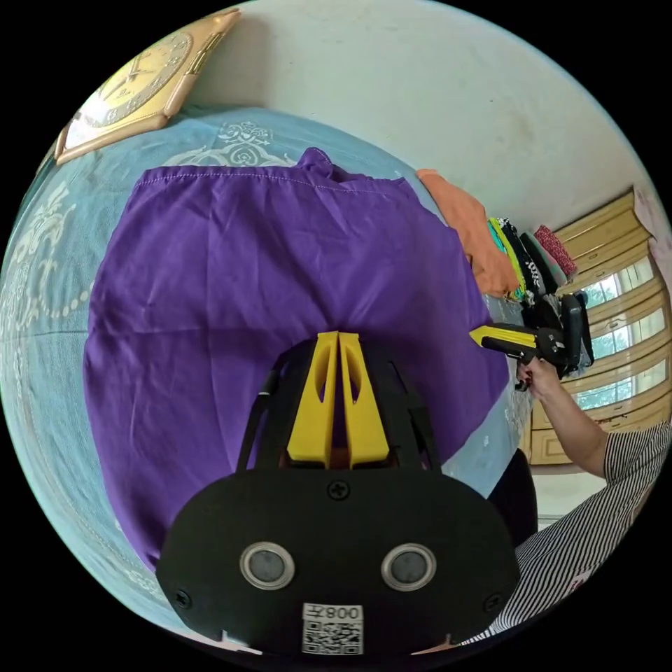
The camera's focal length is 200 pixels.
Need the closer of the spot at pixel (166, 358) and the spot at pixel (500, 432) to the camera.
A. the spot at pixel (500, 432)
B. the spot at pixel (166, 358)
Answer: B
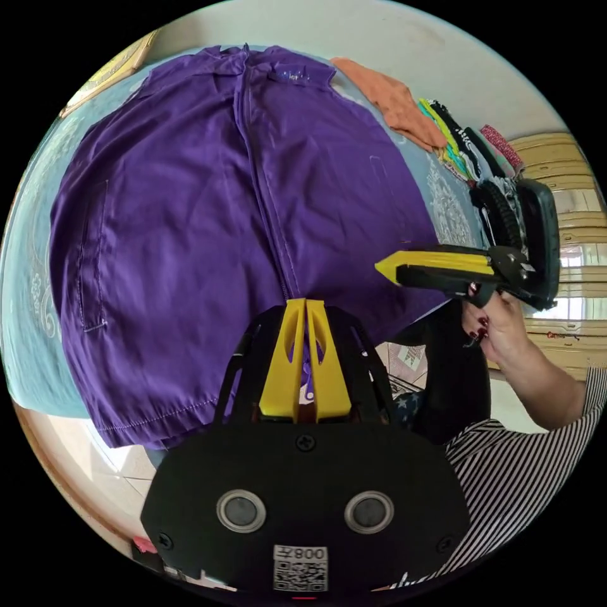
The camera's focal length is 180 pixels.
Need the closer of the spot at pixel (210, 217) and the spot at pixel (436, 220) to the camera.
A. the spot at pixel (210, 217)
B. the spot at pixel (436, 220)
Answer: A
